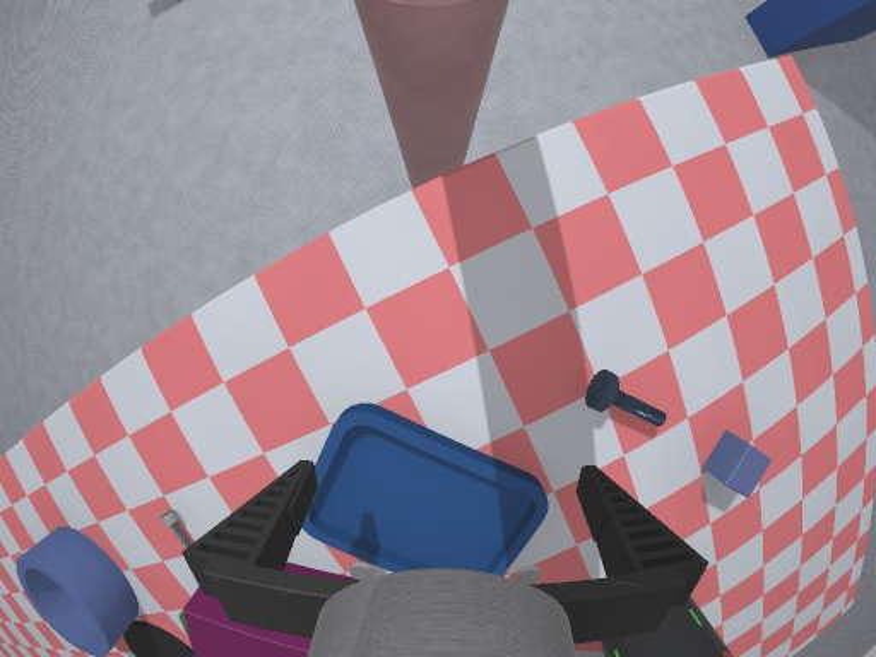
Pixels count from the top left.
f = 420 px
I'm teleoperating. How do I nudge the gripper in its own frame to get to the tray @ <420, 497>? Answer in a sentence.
To land the fingertips on the tray @ <420, 497>, translate the gripper 1.4 centimeters left, 5.0 centimeters down and 4.8 centimeters forward.
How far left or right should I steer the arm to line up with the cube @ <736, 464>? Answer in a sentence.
Relative to the jaws, the side-to-side position of the cube @ <736, 464> is 15.3 centimeters right.
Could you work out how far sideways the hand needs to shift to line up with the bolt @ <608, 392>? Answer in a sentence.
Lining my fingers up with the bolt @ <608, 392> takes a sideways move of 7.1 centimeters right.
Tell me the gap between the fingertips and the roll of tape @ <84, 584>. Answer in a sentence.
Measured from the fingertips, the roll of tape is 27.5 centimeters away.
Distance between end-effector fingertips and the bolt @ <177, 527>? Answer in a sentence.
The distance from the fingertips to the bolt @ <177, 527> is 18.3 centimeters.
